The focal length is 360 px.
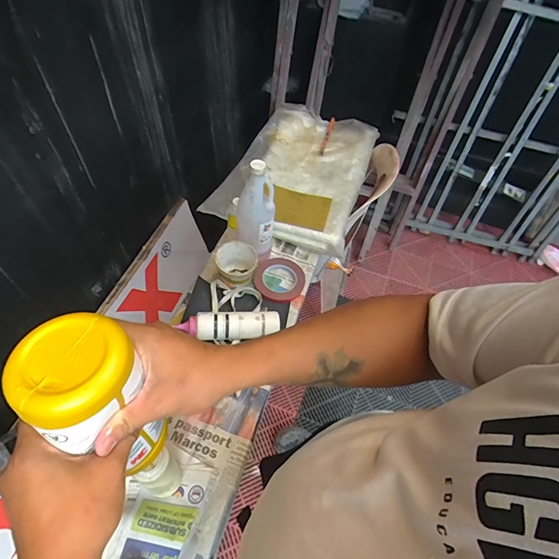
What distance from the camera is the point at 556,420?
196 mm

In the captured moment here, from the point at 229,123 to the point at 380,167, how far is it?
0.728 meters

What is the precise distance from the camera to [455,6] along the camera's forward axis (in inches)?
59.07

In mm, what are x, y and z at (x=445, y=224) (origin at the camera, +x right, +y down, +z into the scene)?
(914, -300, 1988)

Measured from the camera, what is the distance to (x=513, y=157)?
164.0 cm

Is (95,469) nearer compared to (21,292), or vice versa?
(95,469)

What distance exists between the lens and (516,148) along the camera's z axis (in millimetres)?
1661

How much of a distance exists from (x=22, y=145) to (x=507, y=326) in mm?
855

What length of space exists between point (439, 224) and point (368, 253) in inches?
17.93

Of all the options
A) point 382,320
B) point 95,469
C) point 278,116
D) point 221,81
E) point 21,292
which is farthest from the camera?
point 221,81

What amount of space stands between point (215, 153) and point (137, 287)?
0.684 m

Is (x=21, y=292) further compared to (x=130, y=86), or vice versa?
(x=130, y=86)

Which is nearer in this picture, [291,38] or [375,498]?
[375,498]

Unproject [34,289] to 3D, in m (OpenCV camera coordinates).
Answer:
(-0.563, 0.024, 0.830)

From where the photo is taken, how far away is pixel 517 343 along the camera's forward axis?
0.889 ft

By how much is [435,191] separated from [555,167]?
54.5 cm

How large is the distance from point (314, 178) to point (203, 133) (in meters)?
0.567

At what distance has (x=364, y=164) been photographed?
3.696 feet

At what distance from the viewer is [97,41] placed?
31.73 inches

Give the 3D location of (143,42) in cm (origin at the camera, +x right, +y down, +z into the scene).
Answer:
(-35.4, -61.5, 94.0)

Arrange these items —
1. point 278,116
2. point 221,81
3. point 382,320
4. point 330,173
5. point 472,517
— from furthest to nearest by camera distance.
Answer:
1. point 221,81
2. point 278,116
3. point 330,173
4. point 382,320
5. point 472,517

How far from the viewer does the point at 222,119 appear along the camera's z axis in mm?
1475

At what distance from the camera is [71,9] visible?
0.723 meters
